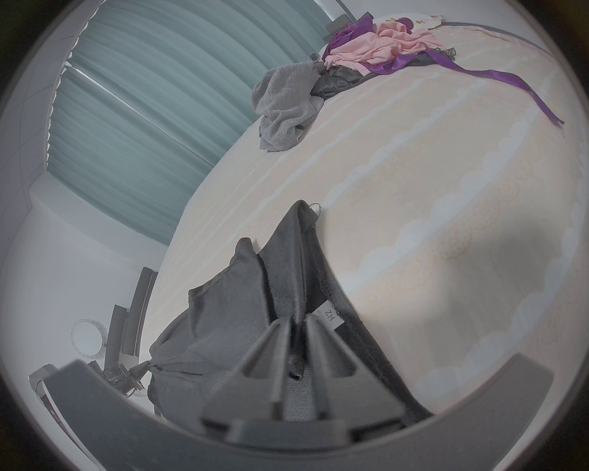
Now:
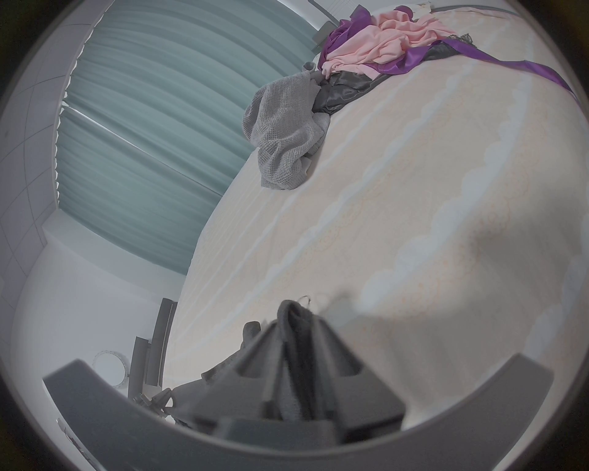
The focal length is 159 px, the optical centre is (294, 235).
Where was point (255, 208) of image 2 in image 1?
[251, 168]
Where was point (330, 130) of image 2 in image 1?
[322, 111]
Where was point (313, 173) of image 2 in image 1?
[303, 139]
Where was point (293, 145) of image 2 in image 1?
[291, 116]
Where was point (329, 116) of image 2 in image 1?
[323, 100]
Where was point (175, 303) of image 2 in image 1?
[155, 272]
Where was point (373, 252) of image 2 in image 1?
[333, 177]
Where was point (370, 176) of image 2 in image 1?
[340, 138]
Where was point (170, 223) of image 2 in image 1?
[157, 190]
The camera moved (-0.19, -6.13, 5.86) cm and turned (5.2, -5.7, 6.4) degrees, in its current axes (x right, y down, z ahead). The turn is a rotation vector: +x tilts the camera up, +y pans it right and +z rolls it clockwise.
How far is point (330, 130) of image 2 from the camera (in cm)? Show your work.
Same point in image 1: (322, 111)
Lens distortion: too large to triangulate
Depth ≈ 22.2 cm
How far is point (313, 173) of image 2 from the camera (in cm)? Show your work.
Same point in image 1: (303, 139)
Lens distortion: too large to triangulate
Depth ≈ 19.9 cm
